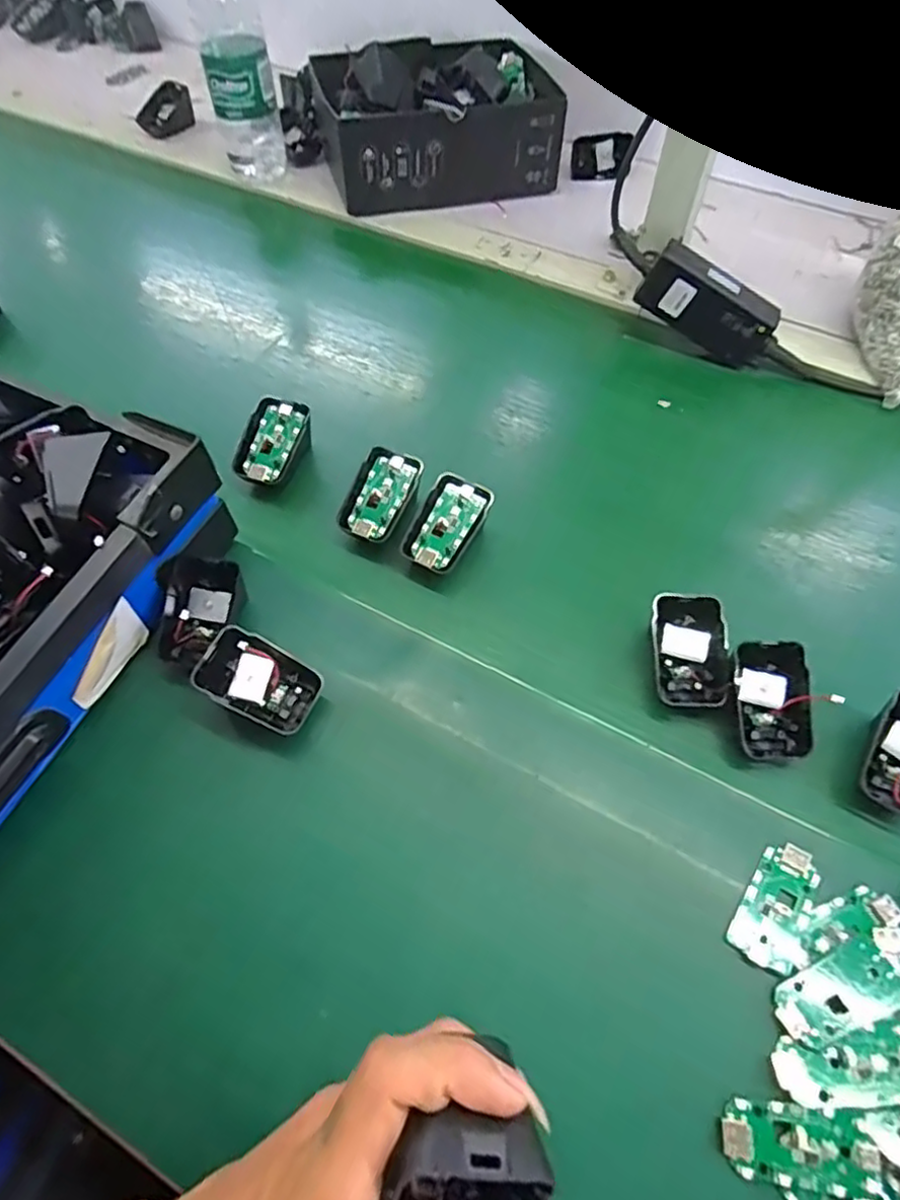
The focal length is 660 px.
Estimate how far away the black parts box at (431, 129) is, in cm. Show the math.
Edges: (314, 113), (567, 113)
Actual size ≈ 27.5 cm
Size in pixels = 567 - 314 = 253 px
Depth = focal length * actual size / size in pixels = 660 * 27.5 / 253 = 71.7 cm
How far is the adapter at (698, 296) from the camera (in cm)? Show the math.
Edges: (650, 268), (765, 348)
Actual size ≈ 11.9 cm
Size in pixels = sqrt((765 - 650)^2 + (348 - 268)^2) = 140 px
Depth = focal length * actual size / size in pixels = 660 * 11.9 / 140 = 56.1 cm
